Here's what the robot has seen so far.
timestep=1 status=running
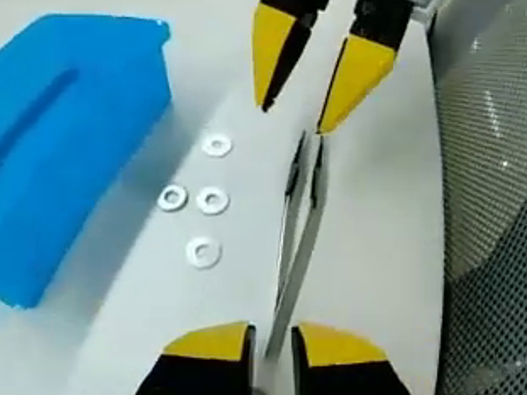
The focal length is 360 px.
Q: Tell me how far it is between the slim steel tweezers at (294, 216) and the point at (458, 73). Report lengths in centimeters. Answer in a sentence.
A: Measured in 3D, the distance from the slim steel tweezers at (294, 216) to the point at (458, 73) is 17.4 cm.
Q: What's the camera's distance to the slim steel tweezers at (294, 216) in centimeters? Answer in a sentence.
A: The camera sees the slim steel tweezers at (294, 216) at a depth of 17.3 cm.
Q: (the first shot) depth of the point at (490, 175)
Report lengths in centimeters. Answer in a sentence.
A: The point at (490, 175) has a depth from the camera of 17.9 cm.
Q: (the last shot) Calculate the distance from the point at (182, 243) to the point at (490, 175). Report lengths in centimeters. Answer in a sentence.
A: Measured point to point, the point at (182, 243) and the point at (490, 175) are 17.3 cm apart.
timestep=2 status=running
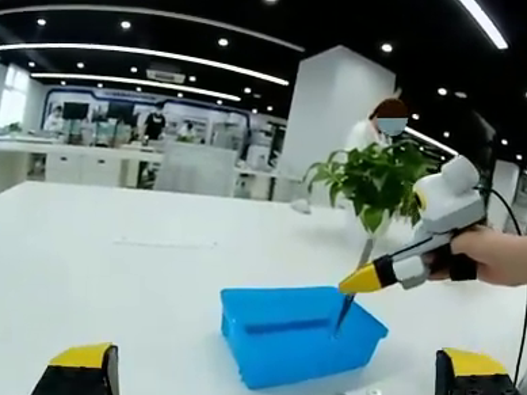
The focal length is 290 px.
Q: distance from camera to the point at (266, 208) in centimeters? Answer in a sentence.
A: In camera coordinates, the point at (266, 208) has a depth of 114.3 cm.
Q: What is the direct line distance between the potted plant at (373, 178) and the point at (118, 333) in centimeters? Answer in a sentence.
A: The 3D distance between the potted plant at (373, 178) and the point at (118, 333) comes to 66.9 cm.
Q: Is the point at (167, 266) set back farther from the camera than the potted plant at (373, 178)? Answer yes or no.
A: No.
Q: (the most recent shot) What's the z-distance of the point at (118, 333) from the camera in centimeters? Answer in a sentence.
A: In camera coordinates, the point at (118, 333) has a depth of 26.9 cm.
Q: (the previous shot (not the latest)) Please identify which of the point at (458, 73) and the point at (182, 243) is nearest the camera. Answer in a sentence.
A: Between the point at (458, 73) and the point at (182, 243), the one more in the foreground is the point at (182, 243).
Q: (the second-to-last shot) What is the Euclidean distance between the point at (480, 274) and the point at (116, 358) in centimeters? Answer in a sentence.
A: As the crow flies, the point at (480, 274) to the point at (116, 358) is 17.7 cm.
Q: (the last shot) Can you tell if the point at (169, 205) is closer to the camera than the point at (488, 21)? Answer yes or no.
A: Yes.
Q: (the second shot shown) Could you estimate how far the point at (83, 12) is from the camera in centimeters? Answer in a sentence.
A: Relative to the camera, the point at (83, 12) sits at a depth of 266.3 cm.
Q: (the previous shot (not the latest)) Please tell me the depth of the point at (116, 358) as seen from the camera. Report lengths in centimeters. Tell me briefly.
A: The scene depth at the point at (116, 358) is 13.3 cm.
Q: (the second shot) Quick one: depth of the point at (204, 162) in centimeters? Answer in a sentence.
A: From the lens, the point at (204, 162) is about 169.0 cm away.
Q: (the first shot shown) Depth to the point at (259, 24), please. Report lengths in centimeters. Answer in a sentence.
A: The distance between the lens and the point at (259, 24) is 14.9 cm.
